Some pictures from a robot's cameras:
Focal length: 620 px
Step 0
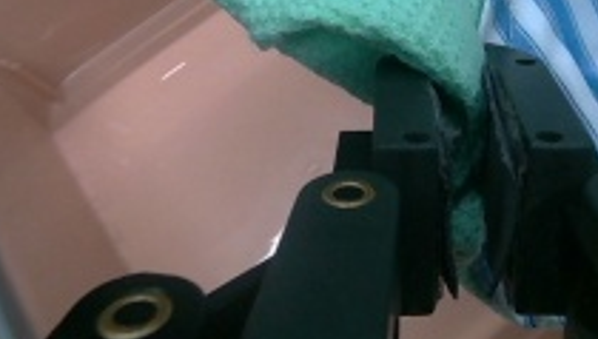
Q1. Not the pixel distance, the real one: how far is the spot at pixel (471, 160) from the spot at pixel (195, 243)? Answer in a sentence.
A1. A straight line from the spot at pixel (471, 160) to the spot at pixel (195, 243) would be 7.5 inches long.

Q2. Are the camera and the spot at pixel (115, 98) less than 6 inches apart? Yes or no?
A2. No

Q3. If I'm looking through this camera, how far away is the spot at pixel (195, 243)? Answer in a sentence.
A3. In camera coordinates, the spot at pixel (195, 243) has a depth of 10.9 inches.

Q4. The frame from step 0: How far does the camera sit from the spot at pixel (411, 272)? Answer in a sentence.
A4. The distance from the camera to the spot at pixel (411, 272) is 3.3 inches.

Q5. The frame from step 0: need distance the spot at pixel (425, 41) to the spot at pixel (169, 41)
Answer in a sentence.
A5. As the crow flies, the spot at pixel (425, 41) to the spot at pixel (169, 41) is 9.7 inches.

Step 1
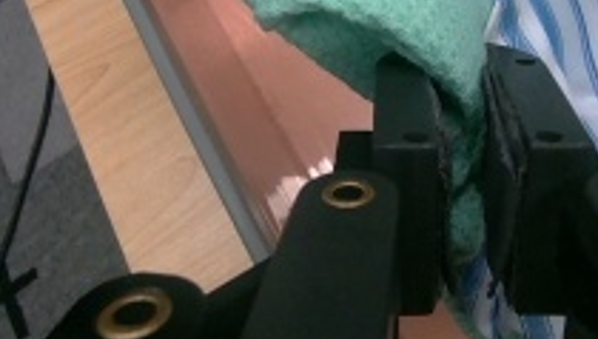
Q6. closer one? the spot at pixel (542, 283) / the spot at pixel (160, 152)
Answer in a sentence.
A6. Of the two, the spot at pixel (542, 283) and the spot at pixel (160, 152), the one nearest the camera is the spot at pixel (542, 283).

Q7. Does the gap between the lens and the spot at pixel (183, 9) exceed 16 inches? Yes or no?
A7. No

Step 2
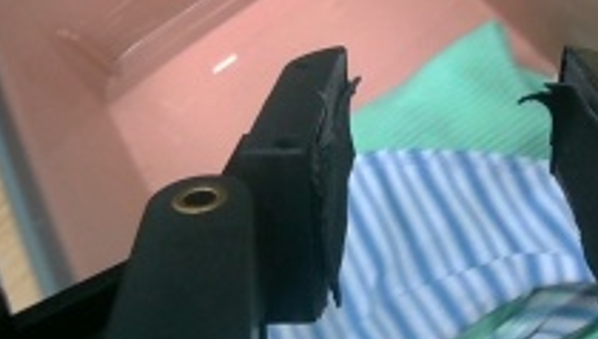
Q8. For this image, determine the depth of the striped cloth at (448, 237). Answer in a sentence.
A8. The photo places the striped cloth at (448, 237) at a depth of 8.3 inches.

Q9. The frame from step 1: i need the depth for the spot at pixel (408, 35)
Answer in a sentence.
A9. The depth of the spot at pixel (408, 35) is 3.5 inches.

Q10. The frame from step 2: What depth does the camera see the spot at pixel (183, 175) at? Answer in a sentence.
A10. The spot at pixel (183, 175) sits 11.4 inches from the camera.

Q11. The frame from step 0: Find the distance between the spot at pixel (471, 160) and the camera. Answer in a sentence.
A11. From the look of it, the spot at pixel (471, 160) is 4.0 inches from the camera.

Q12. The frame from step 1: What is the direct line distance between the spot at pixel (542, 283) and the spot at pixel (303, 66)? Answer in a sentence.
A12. Going straight from the spot at pixel (542, 283) to the spot at pixel (303, 66) covers 7.3 inches.

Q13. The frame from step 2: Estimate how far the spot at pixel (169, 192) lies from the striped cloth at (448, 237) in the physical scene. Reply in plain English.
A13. Straight-line distance, the striped cloth at (448, 237) to the spot at pixel (169, 192): 5.9 inches.

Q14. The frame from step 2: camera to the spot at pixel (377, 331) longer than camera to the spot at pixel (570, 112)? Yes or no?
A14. Yes

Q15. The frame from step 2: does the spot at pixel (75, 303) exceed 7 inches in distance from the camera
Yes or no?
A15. No

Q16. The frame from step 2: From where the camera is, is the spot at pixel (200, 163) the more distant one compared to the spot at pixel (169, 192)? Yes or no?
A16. Yes

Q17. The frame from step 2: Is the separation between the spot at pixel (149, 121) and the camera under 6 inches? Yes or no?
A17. No

